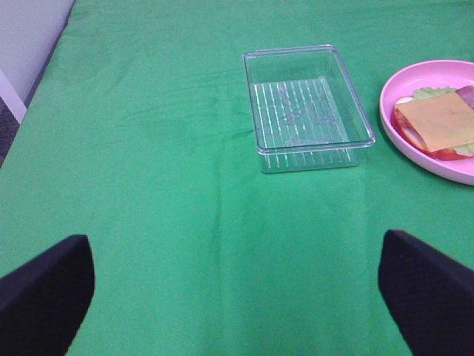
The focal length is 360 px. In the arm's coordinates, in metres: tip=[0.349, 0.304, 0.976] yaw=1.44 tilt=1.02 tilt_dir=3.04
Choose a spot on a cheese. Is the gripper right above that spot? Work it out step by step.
Cheese: at (441, 119)
Going straight down, the gripper lands: below the picture
Error right in the picture ≈ 0.246 m
Error up in the picture ≈ 0.266 m
Picture right, in the arm's axes = (cos(yaw), sin(yaw)) = (cos(1.44), sin(1.44)) = (0.130, 0.991)
Picture up, in the arm's axes = (-sin(yaw), cos(yaw)) = (-0.991, 0.130)
Move = error right × picture right + error up × picture up = 0.246 × (0.130, 0.991) + 0.266 × (-0.991, 0.130) = (-0.232, 0.278) m
Goal = tip + move = (0.349, 0.304) + (-0.232, 0.278) = (0.117, 0.582) m
Length of the move = √((-0.232)² + 0.278²) = 0.362 m
Lined up (within 0.02 m)? 0.362 ≥ 0.02, so no
